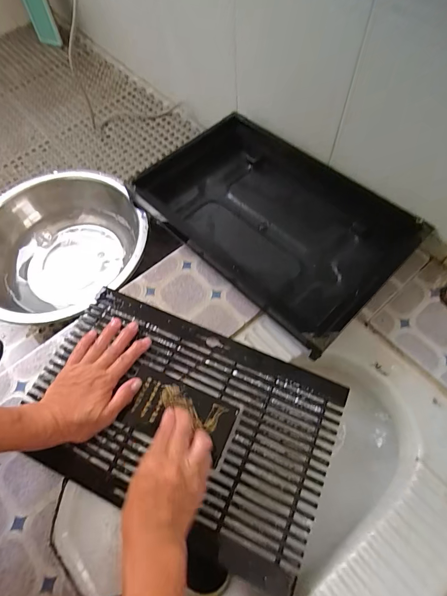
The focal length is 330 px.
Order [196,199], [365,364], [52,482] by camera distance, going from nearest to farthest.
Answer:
[52,482]
[365,364]
[196,199]

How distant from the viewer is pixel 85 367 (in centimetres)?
44.3

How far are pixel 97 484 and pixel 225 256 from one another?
14.49 inches

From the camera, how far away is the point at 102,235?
69.9cm

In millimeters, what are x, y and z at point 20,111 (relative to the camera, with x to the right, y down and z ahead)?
(-566, -521, 927)

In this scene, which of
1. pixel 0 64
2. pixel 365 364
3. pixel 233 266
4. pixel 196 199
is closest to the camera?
pixel 365 364

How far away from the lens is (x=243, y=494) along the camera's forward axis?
39.5 centimetres

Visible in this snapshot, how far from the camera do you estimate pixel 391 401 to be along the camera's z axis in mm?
444

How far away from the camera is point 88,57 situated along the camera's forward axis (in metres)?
1.03

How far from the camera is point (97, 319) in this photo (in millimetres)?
508

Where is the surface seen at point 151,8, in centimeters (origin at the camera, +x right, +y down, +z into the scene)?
(-18.8, -75.1, 86.1)

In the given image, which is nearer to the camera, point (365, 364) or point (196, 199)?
point (365, 364)

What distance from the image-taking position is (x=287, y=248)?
551 mm

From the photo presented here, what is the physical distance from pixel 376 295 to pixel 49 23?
4.387 feet

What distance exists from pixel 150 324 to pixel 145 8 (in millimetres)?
904

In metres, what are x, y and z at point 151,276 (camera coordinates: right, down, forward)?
(-0.118, -0.035, 0.546)

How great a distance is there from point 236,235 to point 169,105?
0.50 metres

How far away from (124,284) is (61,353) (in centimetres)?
14.0

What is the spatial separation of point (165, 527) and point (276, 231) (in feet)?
1.45

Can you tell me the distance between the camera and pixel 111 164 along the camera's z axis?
2.631 feet

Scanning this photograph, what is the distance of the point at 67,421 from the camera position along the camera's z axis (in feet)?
1.30

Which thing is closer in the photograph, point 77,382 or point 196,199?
point 77,382

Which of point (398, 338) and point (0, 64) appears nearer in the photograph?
point (398, 338)
